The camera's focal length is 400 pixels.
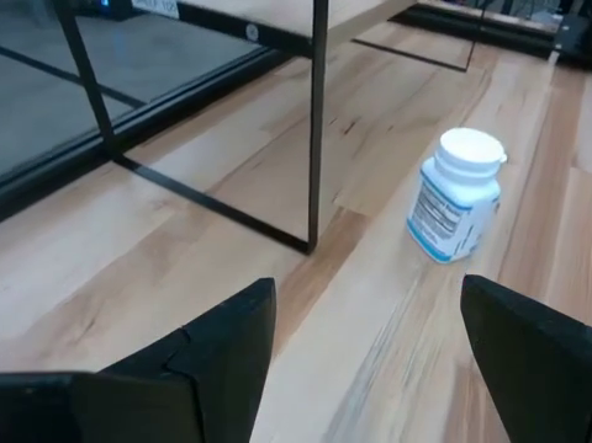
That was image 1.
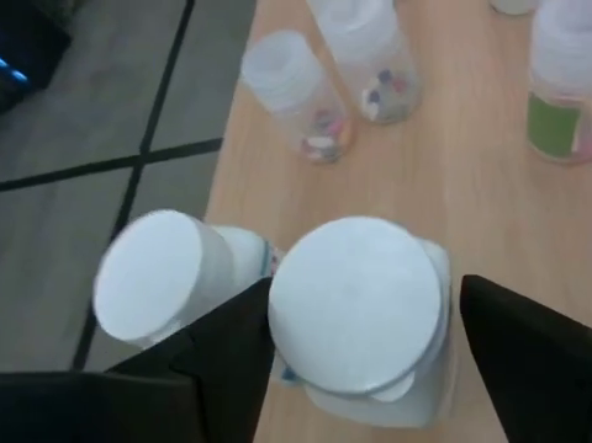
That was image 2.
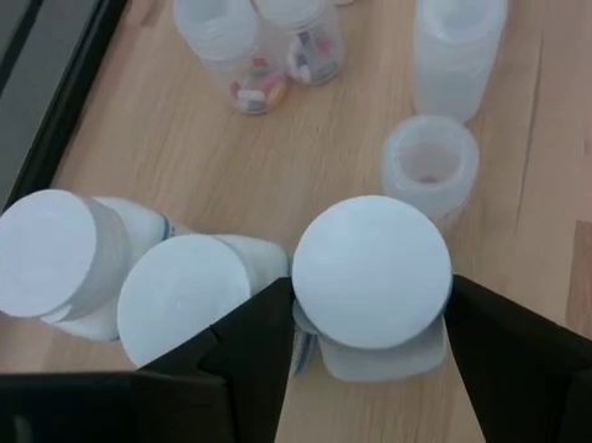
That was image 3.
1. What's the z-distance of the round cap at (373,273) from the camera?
98 millimetres
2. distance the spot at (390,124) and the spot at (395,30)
102 millimetres
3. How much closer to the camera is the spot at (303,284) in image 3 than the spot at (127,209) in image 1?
214 millimetres
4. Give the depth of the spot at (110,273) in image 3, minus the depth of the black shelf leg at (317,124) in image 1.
-91 millimetres
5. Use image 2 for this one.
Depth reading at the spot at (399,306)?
84 millimetres
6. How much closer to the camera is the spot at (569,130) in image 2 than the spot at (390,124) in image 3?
213 millimetres
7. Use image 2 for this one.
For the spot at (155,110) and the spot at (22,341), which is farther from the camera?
the spot at (155,110)
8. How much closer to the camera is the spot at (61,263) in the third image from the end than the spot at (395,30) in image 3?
106 millimetres
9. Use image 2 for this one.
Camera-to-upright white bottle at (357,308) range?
87 millimetres
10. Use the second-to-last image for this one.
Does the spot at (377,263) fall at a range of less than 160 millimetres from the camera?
yes
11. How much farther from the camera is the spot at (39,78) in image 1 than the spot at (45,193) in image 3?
2203 millimetres
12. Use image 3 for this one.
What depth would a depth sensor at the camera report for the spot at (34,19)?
1796 millimetres
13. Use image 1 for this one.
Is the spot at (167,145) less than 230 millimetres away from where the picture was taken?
no
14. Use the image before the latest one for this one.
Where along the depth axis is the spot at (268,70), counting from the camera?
172 millimetres
